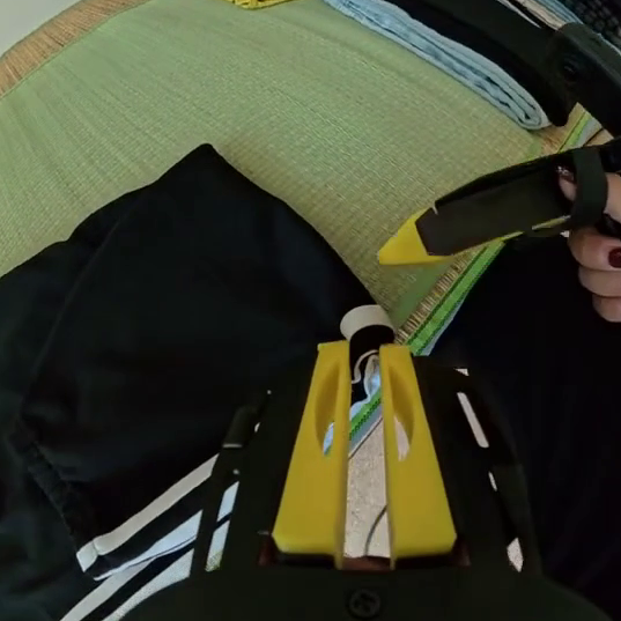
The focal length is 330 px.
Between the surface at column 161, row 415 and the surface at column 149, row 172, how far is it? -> 25.8 centimeters
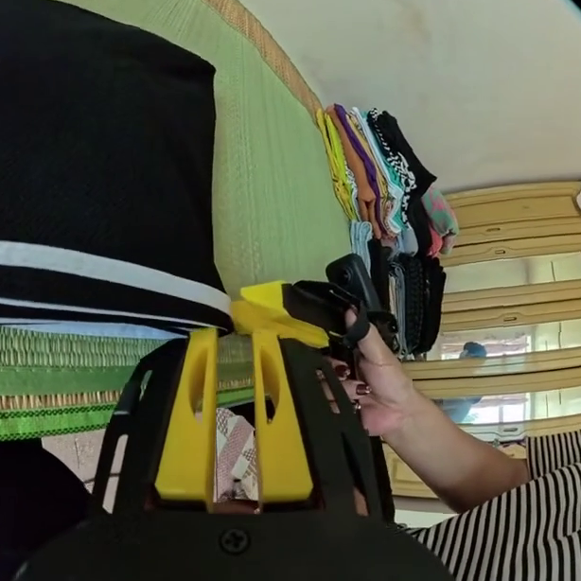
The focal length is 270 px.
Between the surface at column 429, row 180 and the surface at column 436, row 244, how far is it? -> 61.4 centimeters
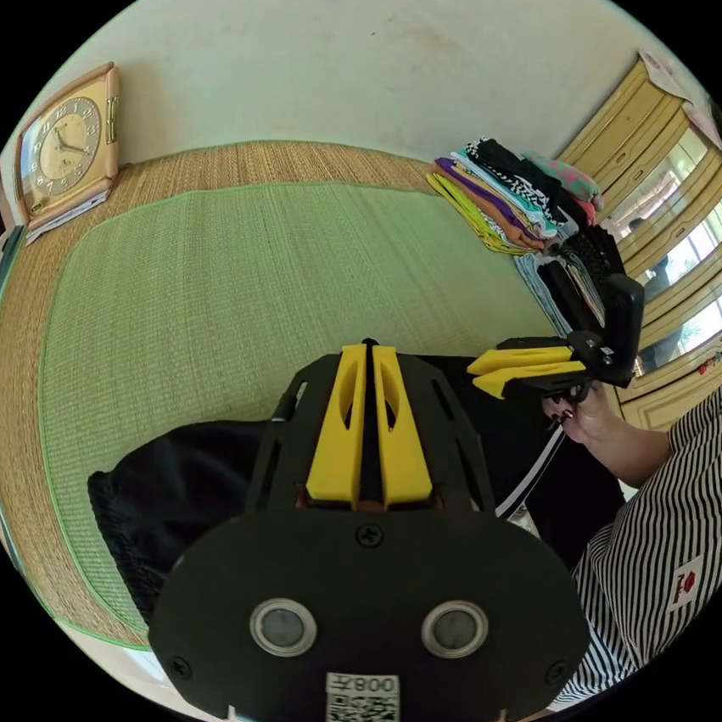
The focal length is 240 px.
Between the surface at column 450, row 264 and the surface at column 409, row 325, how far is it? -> 25.9 centimeters
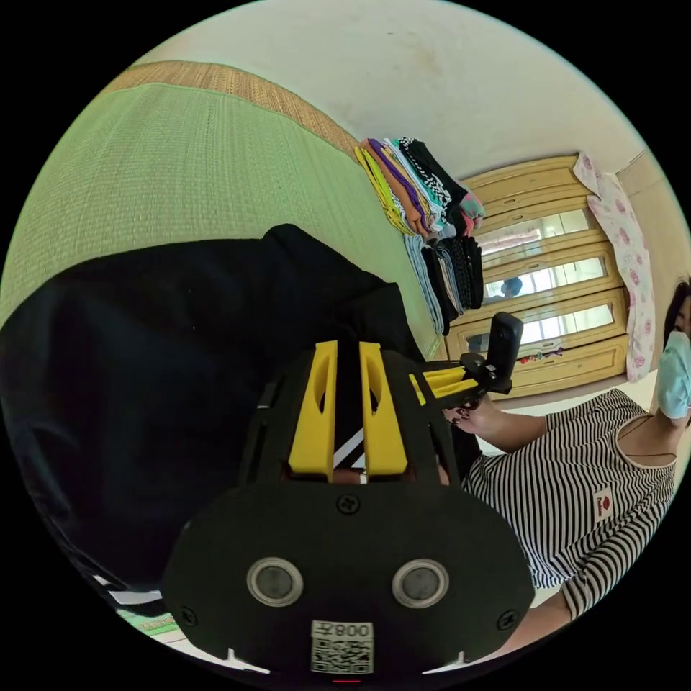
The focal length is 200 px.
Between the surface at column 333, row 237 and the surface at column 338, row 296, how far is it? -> 16.2 centimeters
